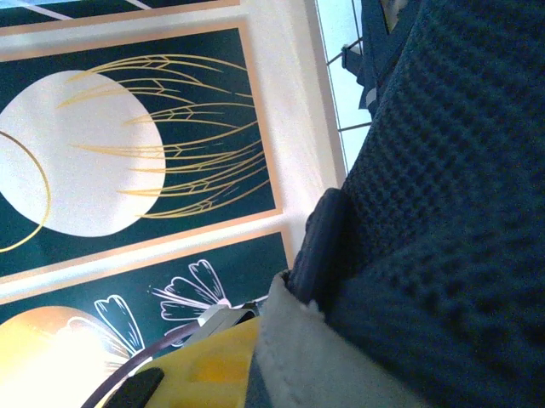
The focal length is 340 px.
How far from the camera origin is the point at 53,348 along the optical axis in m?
0.551

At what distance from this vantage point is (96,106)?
515mm

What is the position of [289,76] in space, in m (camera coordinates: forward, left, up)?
(0.569, -0.029, 0.222)

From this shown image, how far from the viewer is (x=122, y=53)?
0.513 m

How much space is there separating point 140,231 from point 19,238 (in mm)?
179

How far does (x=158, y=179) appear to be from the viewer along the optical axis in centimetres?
55.1

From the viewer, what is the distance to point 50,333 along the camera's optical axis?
1.795 ft

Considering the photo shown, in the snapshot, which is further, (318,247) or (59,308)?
(59,308)

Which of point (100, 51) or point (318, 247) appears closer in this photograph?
point (318, 247)

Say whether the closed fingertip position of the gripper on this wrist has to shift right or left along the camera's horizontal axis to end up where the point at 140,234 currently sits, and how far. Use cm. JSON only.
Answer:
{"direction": "left", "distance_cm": 22.0}

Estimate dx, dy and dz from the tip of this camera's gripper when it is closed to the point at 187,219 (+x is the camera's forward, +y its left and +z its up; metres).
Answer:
(0.478, 0.145, 0.014)

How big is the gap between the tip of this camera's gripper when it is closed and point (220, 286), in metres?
0.526

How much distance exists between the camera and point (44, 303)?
53.9cm

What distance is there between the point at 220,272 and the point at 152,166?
0.216 m

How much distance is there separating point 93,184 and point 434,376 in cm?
57.3

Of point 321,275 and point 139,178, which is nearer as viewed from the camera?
point 321,275

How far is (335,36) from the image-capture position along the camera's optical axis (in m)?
0.457

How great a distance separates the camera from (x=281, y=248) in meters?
0.613

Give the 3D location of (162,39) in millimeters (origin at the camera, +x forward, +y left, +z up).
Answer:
(521, 172, 263)

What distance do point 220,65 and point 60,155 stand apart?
11.34 inches

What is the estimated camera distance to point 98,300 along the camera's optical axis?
557 millimetres

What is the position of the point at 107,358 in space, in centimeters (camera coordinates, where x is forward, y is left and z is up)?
(57.3, 28.3, -26.0)

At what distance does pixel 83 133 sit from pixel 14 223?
6.84 inches

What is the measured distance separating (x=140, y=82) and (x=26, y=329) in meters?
0.438

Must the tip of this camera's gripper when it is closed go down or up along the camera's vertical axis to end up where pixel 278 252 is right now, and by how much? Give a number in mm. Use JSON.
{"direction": "down", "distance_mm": 46}
